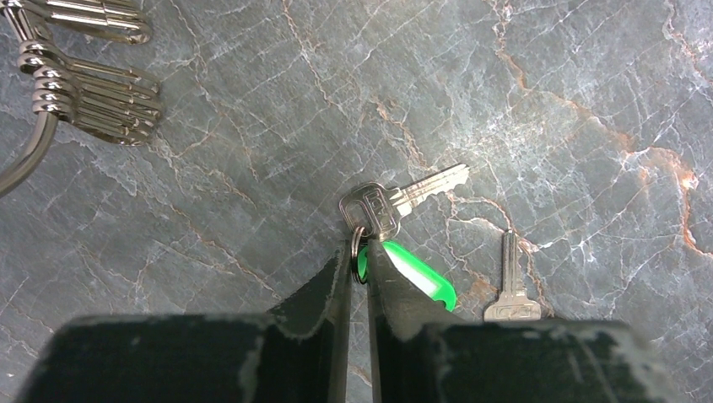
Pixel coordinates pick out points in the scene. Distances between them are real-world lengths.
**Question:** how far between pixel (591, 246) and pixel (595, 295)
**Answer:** 2.4 cm.

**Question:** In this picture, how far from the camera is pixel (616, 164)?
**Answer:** 14.1 cm.

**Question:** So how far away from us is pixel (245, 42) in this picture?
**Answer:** 13.1 cm.

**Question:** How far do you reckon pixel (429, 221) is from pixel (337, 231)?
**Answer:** 3.8 cm.

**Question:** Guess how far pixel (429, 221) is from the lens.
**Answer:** 15.0 cm.

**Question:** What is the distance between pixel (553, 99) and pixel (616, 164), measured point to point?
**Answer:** 3.8 cm.

